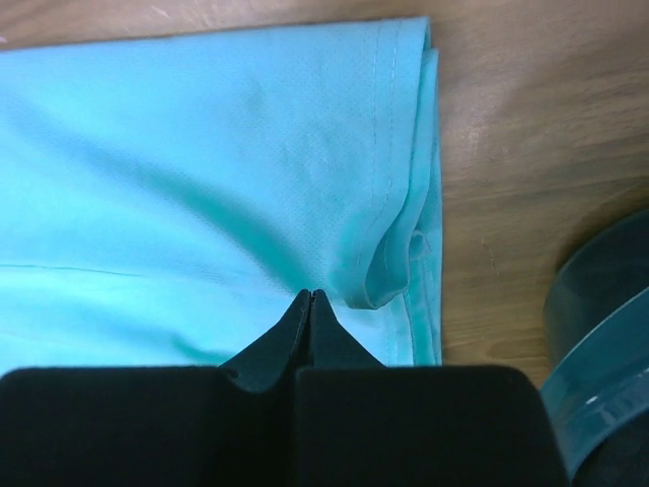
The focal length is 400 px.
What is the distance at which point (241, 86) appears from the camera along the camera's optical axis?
5.78 inches

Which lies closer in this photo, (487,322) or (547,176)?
(547,176)

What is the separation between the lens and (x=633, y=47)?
12.3 centimetres

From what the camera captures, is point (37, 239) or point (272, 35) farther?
point (37, 239)

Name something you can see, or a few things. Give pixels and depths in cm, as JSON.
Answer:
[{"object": "teal-rimmed plastic tub", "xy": [599, 325], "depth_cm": 9.5}]

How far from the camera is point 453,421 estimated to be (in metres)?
0.03

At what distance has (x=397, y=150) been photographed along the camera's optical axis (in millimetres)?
146

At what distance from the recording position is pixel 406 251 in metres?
0.17

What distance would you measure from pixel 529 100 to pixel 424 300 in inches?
3.66

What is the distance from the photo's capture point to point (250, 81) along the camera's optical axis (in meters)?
0.14

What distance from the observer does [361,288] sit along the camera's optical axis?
0.18m

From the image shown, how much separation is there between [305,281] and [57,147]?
125 millimetres

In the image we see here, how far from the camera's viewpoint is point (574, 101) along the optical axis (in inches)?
5.29

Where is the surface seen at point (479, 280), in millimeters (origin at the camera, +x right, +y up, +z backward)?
(69, -16, -181)

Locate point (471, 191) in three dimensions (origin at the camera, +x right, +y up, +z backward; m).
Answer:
(0.057, 0.022, -0.158)

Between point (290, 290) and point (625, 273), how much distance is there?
13.4 centimetres

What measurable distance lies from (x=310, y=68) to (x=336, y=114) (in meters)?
0.02

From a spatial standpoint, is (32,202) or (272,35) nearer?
(272,35)
